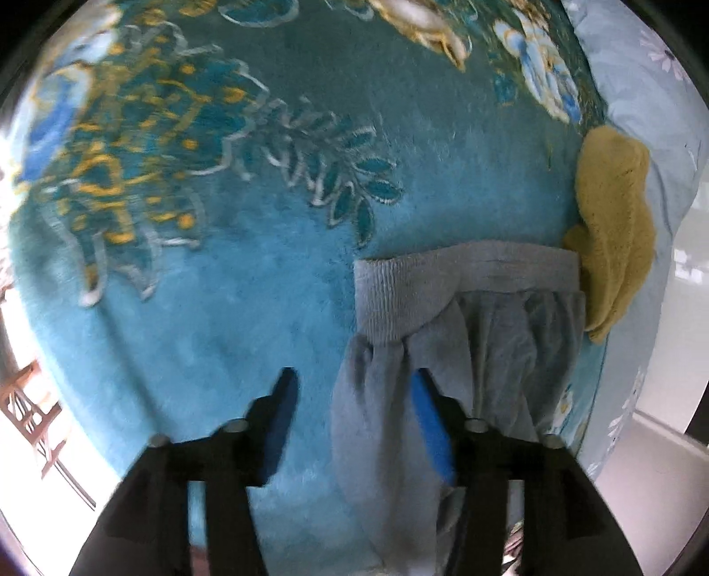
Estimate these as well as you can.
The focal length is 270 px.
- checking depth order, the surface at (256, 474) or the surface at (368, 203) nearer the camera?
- the surface at (256, 474)
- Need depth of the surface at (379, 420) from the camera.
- 160 millimetres
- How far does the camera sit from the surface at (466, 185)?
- 180 millimetres
